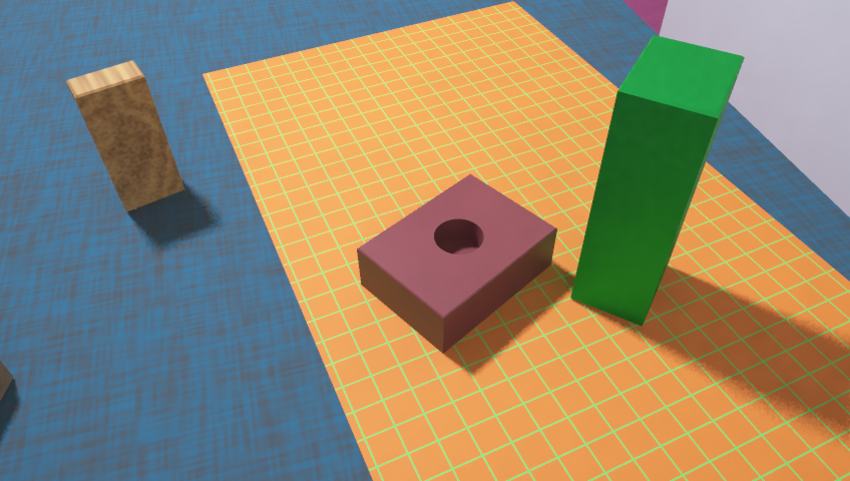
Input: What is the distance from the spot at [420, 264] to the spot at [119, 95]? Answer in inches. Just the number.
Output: 5.5
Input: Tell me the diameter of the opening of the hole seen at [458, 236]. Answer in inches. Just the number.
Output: 0.8
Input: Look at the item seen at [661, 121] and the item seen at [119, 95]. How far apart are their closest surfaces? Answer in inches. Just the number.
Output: 7.2
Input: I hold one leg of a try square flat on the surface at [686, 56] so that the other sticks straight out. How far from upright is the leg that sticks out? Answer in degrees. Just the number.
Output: 0
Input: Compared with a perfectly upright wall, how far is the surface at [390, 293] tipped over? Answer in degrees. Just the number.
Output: 0
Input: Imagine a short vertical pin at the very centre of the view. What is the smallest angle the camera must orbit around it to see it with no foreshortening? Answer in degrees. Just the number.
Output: 46
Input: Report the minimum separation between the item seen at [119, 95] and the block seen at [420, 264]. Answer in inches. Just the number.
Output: 4.1
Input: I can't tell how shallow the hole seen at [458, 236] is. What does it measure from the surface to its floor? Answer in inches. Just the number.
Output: 0.5
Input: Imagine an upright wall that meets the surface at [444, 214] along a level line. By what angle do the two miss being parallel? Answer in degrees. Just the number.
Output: 89
